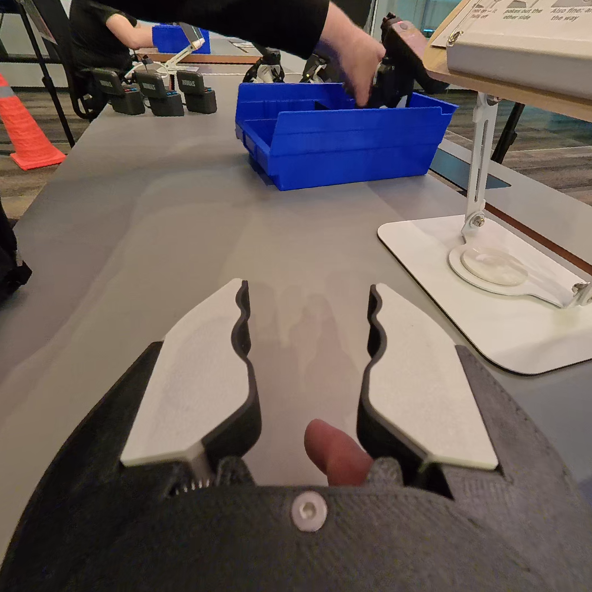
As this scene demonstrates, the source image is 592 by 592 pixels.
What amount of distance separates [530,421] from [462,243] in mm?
320

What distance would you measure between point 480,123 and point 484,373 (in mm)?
286

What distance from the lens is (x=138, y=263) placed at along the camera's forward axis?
1.000 feet

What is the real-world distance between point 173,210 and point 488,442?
407 mm

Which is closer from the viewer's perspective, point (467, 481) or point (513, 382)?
point (467, 481)

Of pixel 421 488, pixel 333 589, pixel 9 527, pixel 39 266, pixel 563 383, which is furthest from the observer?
pixel 39 266

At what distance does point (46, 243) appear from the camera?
12.88 inches

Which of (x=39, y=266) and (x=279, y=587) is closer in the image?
(x=279, y=587)

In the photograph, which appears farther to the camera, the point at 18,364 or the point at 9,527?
the point at 18,364

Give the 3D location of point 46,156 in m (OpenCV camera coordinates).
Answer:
(-1.810, -1.020, 2.301)

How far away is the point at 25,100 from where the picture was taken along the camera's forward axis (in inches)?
146.21

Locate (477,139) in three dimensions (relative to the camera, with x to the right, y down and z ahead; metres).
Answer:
(0.174, -0.149, 0.279)

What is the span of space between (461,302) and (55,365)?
0.324 metres

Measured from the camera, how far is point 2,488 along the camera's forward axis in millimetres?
159

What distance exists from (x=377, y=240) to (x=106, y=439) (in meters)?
0.328

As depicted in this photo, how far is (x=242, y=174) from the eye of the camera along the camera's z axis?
0.489 metres

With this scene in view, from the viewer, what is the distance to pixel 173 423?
69 millimetres

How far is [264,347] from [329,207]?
9.87 inches

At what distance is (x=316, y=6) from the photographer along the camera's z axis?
0.392 m

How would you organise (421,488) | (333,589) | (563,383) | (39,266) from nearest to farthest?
(333,589)
(421,488)
(563,383)
(39,266)

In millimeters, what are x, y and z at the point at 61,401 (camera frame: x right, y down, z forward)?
(-147, 67, 195)

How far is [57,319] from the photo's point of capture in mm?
248

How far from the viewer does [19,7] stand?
1.611 m
